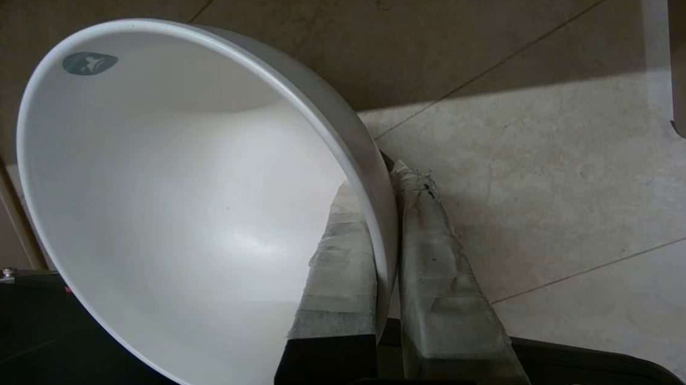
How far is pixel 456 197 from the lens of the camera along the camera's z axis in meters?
0.601

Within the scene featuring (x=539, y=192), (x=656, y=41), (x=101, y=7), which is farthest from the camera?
(x=101, y=7)

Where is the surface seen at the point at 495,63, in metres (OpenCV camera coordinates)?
(0.206, -0.175, 0.528)

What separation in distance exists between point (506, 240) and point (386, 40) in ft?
1.143

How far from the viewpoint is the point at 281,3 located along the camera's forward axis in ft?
1.999

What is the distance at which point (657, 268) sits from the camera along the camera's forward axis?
0.538m

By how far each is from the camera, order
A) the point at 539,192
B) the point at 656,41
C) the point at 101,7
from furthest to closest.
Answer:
the point at 101,7
the point at 539,192
the point at 656,41

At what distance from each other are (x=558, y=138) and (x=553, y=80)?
78mm

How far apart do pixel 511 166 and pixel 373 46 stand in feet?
0.874

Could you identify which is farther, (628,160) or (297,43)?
(297,43)

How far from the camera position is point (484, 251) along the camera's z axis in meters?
0.611

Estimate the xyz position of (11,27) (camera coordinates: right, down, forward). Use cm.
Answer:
(-66.6, -33.1, 80.6)

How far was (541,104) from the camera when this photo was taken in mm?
522

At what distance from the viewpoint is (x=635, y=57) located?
47.1 centimetres

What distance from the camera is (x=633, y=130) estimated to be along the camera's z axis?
1.623ft

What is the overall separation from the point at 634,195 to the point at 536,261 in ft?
0.523

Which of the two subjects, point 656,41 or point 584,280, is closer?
point 656,41

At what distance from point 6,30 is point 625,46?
109.1cm

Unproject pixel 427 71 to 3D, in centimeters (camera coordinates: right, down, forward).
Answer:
(12.2, -17.3, 56.1)

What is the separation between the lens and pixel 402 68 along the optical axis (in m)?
0.573

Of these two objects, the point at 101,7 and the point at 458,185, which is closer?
the point at 458,185

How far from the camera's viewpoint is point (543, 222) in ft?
1.865

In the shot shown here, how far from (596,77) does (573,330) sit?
38.7 centimetres
